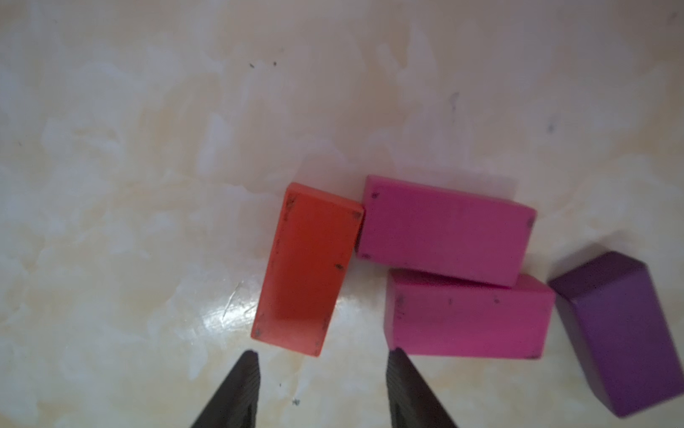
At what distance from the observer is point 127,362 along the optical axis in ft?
0.43

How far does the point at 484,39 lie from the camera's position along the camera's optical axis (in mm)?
105

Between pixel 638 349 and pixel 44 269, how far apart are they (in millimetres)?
252

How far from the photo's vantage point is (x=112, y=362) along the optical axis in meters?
0.13

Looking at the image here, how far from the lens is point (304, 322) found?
109 millimetres

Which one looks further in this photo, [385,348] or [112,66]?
[385,348]

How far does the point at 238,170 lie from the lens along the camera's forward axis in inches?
4.39

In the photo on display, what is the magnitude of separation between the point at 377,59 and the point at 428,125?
0.099 feet

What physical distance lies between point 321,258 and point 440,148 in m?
0.06

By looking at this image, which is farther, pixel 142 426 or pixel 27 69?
pixel 142 426

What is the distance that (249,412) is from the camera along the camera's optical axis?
8.4cm

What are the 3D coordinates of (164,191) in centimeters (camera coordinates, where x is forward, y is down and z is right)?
(11.2, -0.9, -7.4)

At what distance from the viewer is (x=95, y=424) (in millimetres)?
138

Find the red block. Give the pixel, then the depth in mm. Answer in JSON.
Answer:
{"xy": [307, 271], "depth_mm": 105}

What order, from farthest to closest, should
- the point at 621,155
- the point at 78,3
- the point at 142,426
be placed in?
the point at 142,426 → the point at 621,155 → the point at 78,3

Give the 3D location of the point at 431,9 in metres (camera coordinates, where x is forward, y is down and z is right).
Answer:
(0.102, -0.068, 0.032)

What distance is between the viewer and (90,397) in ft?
0.44

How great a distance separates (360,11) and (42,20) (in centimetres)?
11.8
